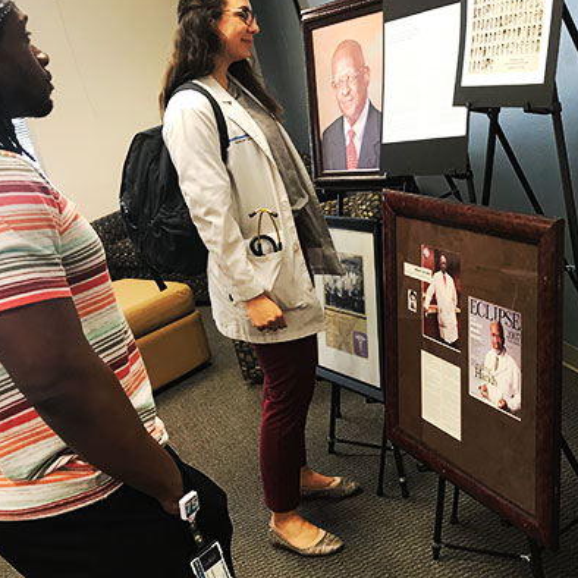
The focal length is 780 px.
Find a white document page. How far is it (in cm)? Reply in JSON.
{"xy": [421, 77], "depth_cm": 210.7}
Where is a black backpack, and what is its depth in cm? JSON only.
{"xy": [163, 203], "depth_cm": 209.5}
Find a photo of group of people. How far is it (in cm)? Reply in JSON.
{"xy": [508, 12], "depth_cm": 174.4}
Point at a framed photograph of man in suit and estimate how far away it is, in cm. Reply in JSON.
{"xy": [345, 88], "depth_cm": 251.6}
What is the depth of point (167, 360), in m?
3.455
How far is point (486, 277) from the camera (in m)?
1.672
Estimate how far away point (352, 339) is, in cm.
252.1
